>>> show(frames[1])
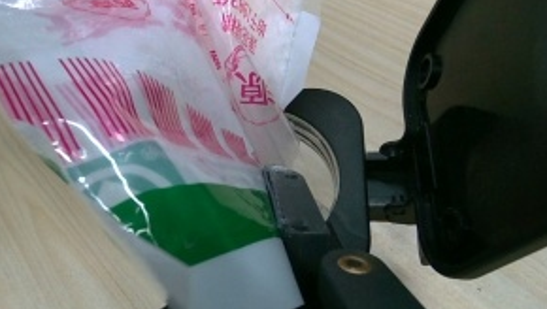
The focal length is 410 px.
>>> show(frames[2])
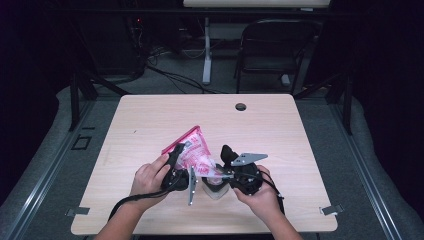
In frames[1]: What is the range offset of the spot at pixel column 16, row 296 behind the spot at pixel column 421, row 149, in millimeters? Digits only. 73
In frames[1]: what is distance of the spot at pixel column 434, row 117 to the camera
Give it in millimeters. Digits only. 121
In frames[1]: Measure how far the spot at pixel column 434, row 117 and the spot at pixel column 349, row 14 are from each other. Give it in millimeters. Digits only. 193
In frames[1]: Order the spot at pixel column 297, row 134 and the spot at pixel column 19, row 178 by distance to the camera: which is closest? spot at pixel column 297, row 134
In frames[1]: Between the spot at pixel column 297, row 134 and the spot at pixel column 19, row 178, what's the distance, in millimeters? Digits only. 195
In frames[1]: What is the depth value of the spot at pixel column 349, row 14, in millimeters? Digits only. 294
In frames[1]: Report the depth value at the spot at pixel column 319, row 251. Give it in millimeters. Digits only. 80
